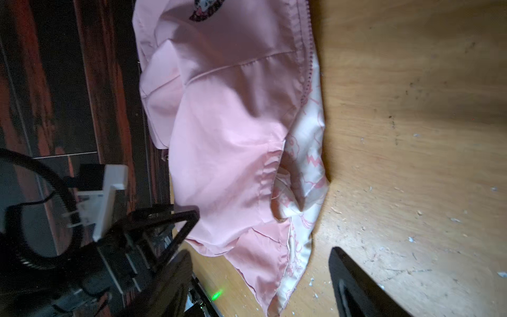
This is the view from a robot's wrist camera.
<question>Based on this wrist cam shot, is the pink fabric at (x=224, y=86) left of where the TCP is now? (yes/no)</question>
<answer>Yes</answer>
<question>Give the depth of the pink fabric at (x=224, y=86) relative to the camera. Use centimeters. Digits only.</question>
<answer>15.4</answer>
<question>How far above or below the gripper's pointing line does the pink fabric at (x=224, y=86) sit in the in-hand camera? Use centimeters.</question>
<answer>6.9 up</answer>
